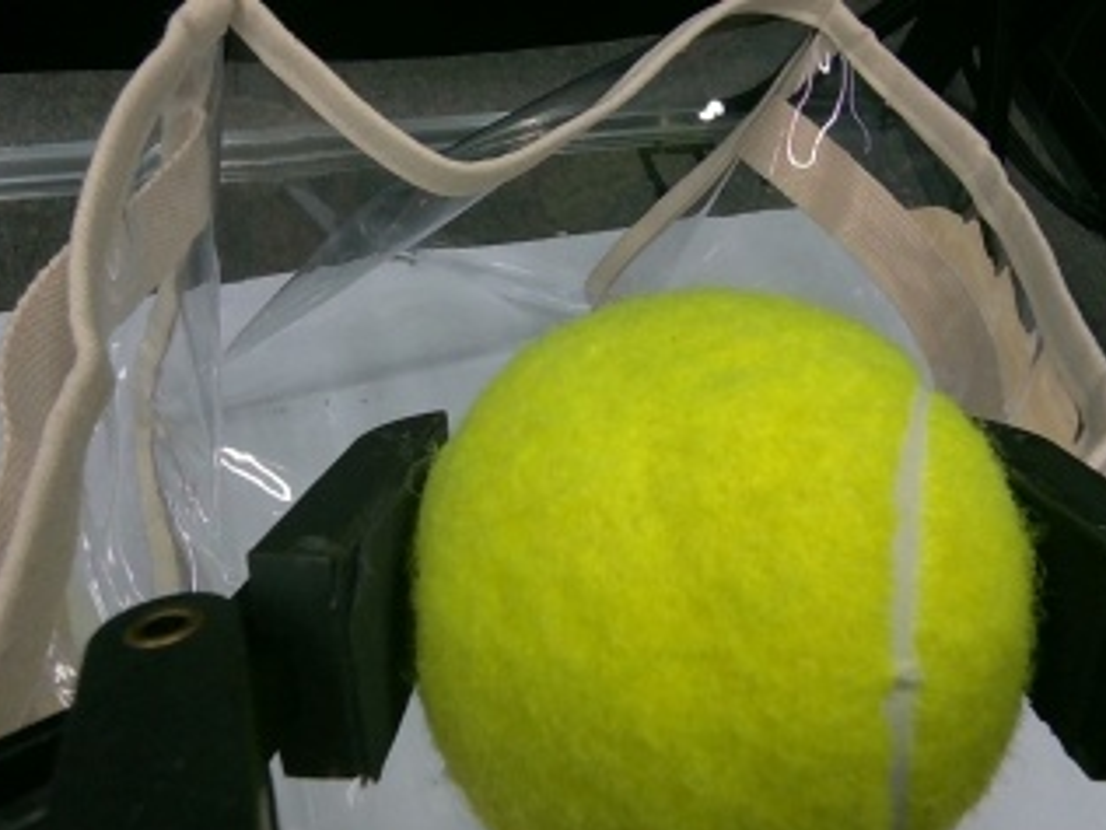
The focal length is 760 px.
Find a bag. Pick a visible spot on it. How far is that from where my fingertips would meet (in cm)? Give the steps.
Where the fingertips would meet: at (692, 464), depth ≈ 11.2 cm
Bag: at (817, 183), depth ≈ 27.2 cm
Ahead = object depth − fingertip depth = 27.2 − 11.2 = 16.0 cm
Right of the fingertips ≈ 5.7 cm
Down from the fingertips ≈ -9.1 cm
Total distance = √(ahead² + right² + down²) = √(16.0² + 5.7² + (-9.1)²) = 19.3 cm
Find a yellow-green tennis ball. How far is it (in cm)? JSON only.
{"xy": [722, 586], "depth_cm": 6.0}
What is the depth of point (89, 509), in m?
0.291
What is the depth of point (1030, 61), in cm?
140.0
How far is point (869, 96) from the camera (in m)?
0.262
